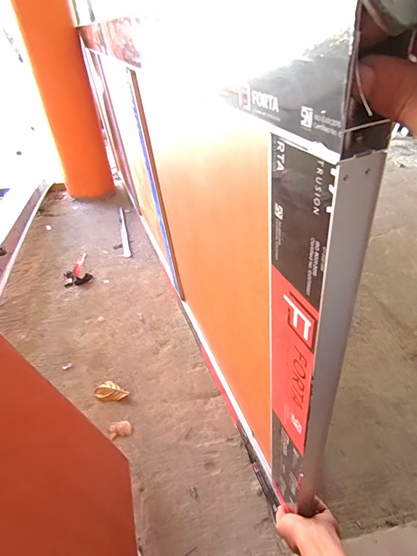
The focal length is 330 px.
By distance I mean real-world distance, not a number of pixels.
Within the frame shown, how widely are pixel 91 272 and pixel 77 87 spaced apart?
970mm

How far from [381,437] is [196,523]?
451 mm

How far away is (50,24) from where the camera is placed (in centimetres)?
144.5

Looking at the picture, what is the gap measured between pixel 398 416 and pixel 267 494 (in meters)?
0.38

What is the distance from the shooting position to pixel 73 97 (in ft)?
5.41

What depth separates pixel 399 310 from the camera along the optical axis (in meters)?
1.10

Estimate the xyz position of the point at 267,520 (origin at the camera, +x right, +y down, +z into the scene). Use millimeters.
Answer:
(115, 475, 647)

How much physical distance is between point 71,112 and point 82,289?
0.97 meters

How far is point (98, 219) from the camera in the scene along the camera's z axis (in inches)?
65.82

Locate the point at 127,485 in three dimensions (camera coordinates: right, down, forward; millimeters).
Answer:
(-156, 400, 644)

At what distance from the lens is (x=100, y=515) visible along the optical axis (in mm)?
491

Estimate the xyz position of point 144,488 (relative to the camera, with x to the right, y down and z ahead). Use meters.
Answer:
(-0.134, 0.440, 0.697)

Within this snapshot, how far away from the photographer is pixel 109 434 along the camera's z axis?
0.79m

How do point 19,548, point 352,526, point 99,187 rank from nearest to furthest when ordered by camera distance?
point 19,548 → point 352,526 → point 99,187

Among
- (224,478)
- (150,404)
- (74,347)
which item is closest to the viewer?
(224,478)

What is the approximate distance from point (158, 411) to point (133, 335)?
289 millimetres

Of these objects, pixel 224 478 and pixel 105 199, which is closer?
pixel 224 478

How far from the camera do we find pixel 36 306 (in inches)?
46.47

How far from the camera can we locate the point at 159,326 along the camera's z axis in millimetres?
1080

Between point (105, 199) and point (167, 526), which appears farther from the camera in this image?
point (105, 199)

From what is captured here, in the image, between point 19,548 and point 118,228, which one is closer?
point 19,548

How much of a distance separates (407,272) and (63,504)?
131.5cm

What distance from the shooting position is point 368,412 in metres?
0.80
